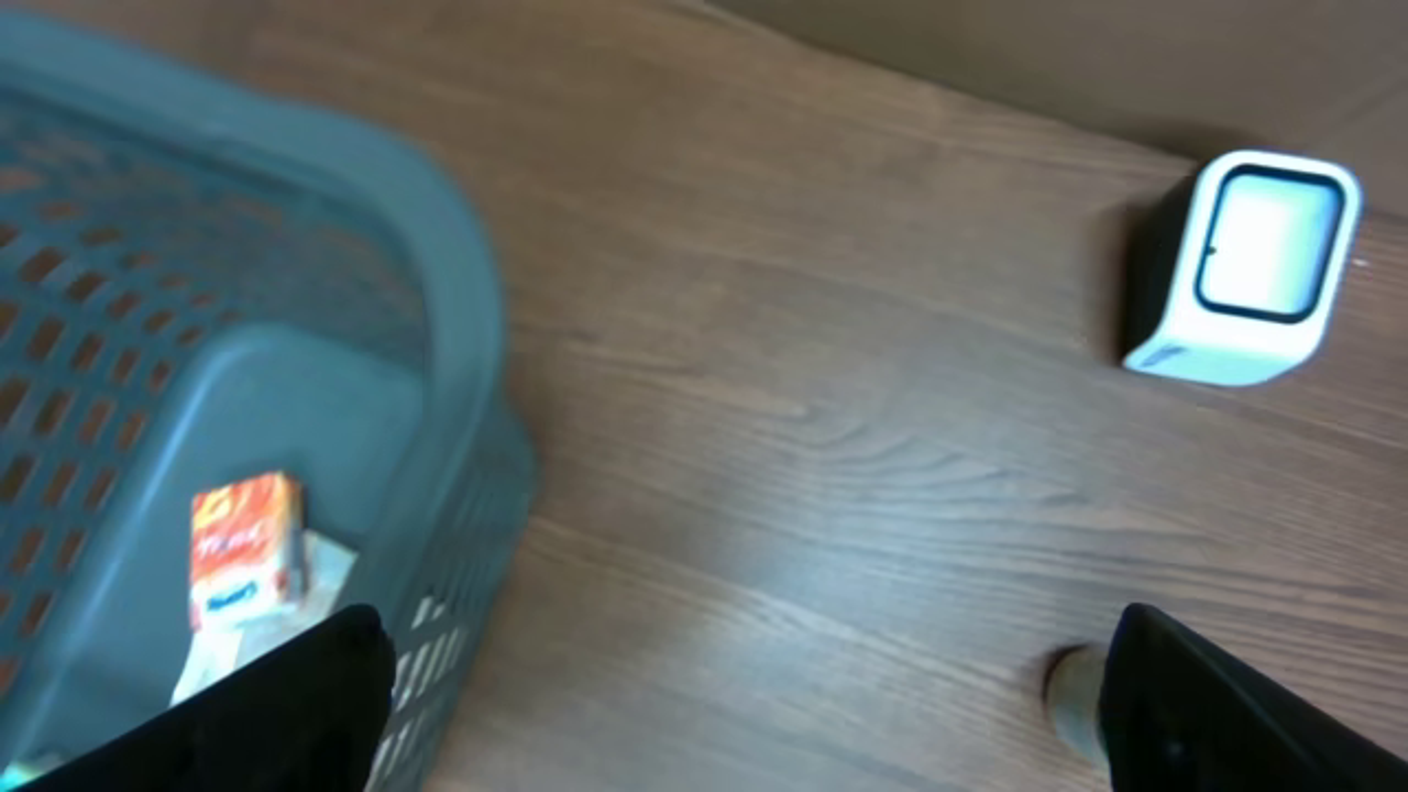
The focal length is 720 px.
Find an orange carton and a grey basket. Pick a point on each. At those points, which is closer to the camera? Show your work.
Orange carton: pixel (247, 581), depth ≈ 37.7 cm
Grey basket: pixel (192, 328), depth ≈ 41.8 cm
Compare the depths: 37.7 < 41.8
Answer: orange carton
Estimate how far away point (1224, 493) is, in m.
0.455
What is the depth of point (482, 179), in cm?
50.0
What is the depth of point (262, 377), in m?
0.438
